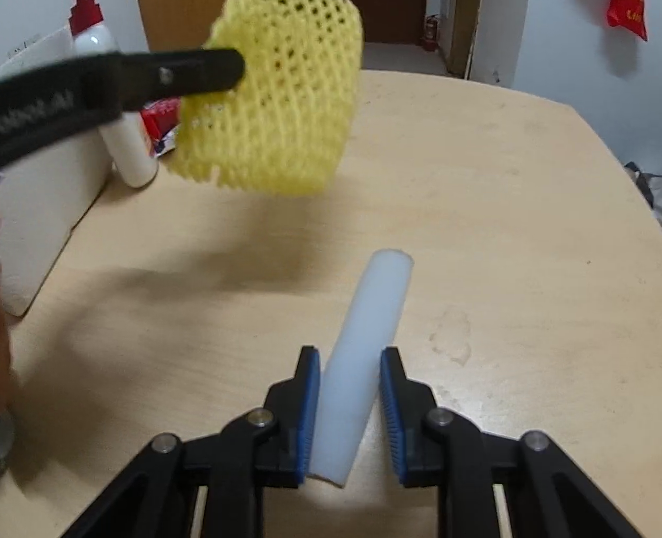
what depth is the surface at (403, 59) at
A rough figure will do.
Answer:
approx. 265 centimeters
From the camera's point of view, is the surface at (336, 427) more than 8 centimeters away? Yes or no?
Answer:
yes
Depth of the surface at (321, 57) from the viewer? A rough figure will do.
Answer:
approx. 12 centimeters
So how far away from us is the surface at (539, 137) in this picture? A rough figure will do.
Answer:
approx. 25 centimeters
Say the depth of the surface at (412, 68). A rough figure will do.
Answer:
approx. 246 centimeters
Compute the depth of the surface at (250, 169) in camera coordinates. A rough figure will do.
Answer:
approx. 11 centimeters
